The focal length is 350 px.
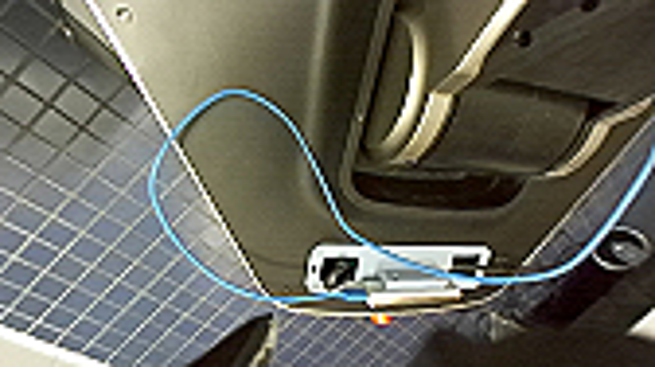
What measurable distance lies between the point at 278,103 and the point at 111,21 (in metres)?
0.127

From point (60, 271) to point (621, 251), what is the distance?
4.567 feet

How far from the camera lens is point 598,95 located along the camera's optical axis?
228 mm

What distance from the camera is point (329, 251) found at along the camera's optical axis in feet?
1.141

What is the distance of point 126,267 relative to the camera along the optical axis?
0.671 m

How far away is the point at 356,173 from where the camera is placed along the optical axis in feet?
1.169

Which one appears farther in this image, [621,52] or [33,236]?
[33,236]

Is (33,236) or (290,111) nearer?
(290,111)

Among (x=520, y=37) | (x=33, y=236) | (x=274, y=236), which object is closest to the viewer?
(x=520, y=37)

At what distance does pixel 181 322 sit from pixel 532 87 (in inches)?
30.52

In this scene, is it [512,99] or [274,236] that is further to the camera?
[274,236]

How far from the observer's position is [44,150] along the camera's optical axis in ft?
1.791

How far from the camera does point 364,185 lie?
1.118 feet

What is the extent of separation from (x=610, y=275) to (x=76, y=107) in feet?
4.940

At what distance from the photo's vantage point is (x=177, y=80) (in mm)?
262

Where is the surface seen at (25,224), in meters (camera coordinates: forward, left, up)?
(0.585, 0.501, -0.053)

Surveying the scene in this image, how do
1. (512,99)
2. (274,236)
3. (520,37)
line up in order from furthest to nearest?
1. (274,236)
2. (512,99)
3. (520,37)

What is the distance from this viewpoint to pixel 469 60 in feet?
0.656

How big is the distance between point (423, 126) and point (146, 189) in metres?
0.534

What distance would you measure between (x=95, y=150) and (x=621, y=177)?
1.282 metres

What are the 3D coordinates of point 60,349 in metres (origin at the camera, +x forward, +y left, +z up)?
(0.704, 0.532, -0.318)

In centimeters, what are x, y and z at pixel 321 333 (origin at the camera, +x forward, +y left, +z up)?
(93.9, 0.3, -37.9)

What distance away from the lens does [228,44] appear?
26.4 cm
